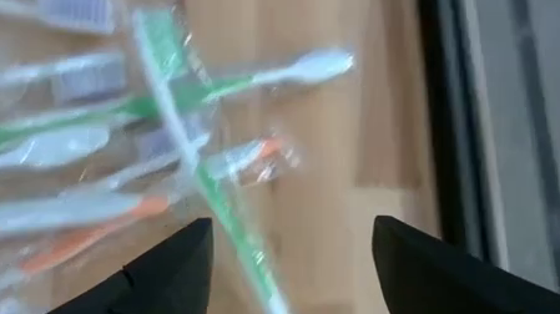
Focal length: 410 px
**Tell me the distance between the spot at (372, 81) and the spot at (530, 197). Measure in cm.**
139.6 centimeters

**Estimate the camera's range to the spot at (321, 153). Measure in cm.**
20.3 centimeters

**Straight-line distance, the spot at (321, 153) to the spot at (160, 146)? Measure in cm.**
7.8 centimeters

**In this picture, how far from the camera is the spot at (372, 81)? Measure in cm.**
22.2 centimeters

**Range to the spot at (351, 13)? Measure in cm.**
22.7 centimeters

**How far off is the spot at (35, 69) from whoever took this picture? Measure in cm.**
16.1 centimeters

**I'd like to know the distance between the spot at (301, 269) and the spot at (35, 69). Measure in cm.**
14.2 centimeters

